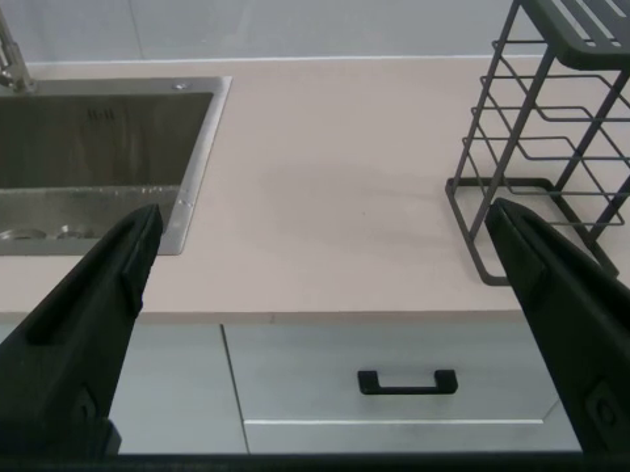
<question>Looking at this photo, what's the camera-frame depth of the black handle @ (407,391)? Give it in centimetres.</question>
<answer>42.6 centimetres</answer>
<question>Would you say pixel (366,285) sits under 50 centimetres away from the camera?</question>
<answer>yep</answer>
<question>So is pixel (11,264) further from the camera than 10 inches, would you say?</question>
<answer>yep</answer>
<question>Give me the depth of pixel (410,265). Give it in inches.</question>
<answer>15.0 inches</answer>
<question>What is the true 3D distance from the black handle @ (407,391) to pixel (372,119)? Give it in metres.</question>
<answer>0.350 metres</answer>
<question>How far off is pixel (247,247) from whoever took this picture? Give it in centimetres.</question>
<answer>39.4 centimetres</answer>
